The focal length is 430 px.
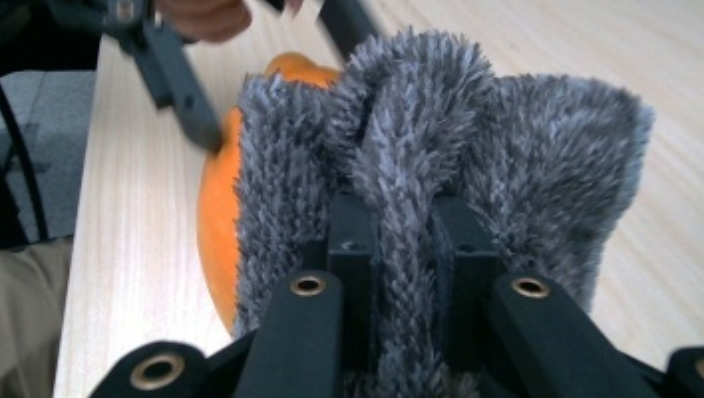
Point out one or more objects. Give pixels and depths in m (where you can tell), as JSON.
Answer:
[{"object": "grey cloth", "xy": [526, 146], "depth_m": 0.092}, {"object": "orange plush", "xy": [217, 194]}]

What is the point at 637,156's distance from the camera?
0.094 metres

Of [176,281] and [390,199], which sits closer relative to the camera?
[390,199]

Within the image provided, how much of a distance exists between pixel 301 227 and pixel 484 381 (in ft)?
0.144

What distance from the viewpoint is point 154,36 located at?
5.33 inches

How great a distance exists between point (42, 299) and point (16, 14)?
0.215 m

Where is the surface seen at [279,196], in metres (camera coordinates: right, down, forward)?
(-0.014, -0.001, 0.086)

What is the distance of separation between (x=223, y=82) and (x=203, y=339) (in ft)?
0.681

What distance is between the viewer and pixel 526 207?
94mm

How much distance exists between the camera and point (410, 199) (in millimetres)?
84

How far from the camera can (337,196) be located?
8.9 centimetres

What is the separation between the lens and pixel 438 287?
0.081m

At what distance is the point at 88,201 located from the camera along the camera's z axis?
10.00 inches

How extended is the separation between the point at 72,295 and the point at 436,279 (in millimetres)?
207

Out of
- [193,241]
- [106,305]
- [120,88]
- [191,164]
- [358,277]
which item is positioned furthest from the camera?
[120,88]

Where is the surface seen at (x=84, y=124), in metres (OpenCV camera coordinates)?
(-0.842, -0.235, 1.342)

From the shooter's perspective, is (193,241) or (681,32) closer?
(193,241)

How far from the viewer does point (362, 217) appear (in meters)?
0.083
